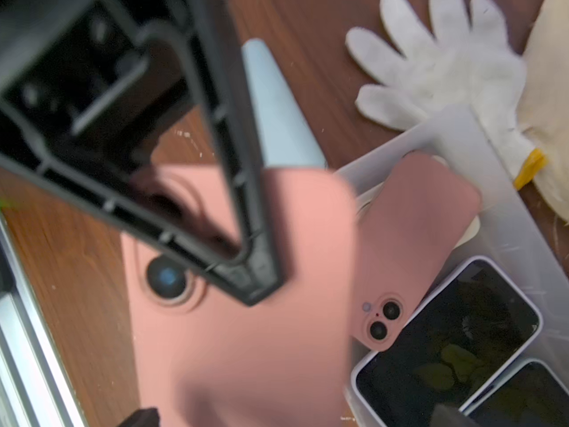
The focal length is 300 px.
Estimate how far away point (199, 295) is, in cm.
9.2
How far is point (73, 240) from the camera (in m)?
0.295
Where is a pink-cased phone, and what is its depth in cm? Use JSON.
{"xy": [242, 373], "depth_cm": 10.2}
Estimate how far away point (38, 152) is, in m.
0.070
